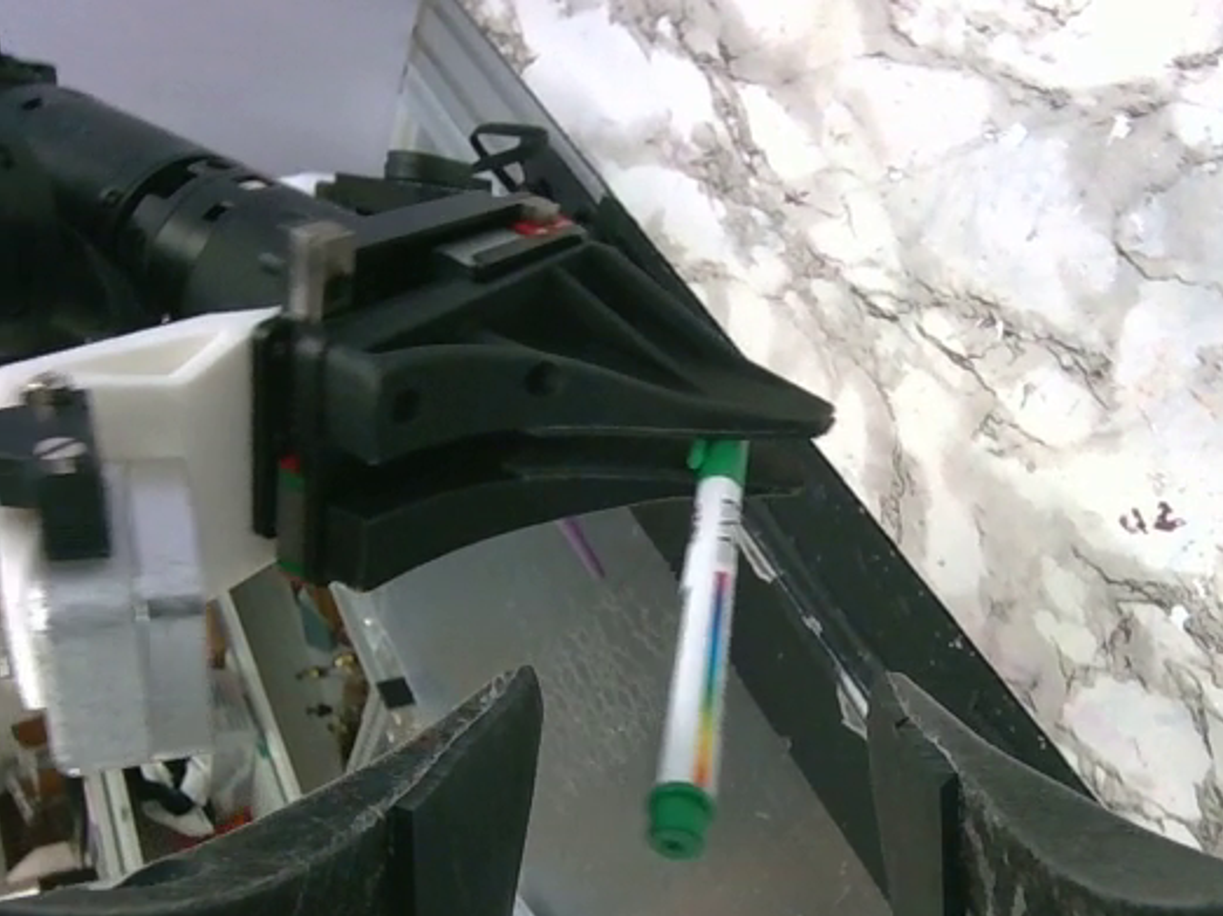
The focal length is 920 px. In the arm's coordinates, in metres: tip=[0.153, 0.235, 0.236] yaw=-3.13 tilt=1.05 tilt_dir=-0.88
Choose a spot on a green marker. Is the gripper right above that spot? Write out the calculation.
Green marker: pixel (680, 807)
Where the gripper would land: (713, 686)
Offset right in the image ~ 0.008 m (measured in the arm's xy plane; from this camera angle, the point appears left of the landing spot)
Offset up in the image ~ -0.014 m
Image right, in the arm's axes = (cos(yaw), sin(yaw)) = (cos(-3.13), sin(-3.13)) = (-1.000, -0.012)
Image up, in the arm's axes = (-sin(yaw), cos(yaw)) = (0.012, -1.000)
Move = offset right * image right + offset up * image up = 0.008 * (-1.000, -0.012) + (-0.014) * (0.012, -1.000) = (-0.008, 0.014) m
New position = tip + move = (0.153, 0.235) + (-0.008, 0.014) = (0.145, 0.249) m
Length of the move = sqrt((-0.008)**2 + 0.014**2) = 0.016 m
Lined up (within 0.02 m)? 0.016 < 0.02, so yes
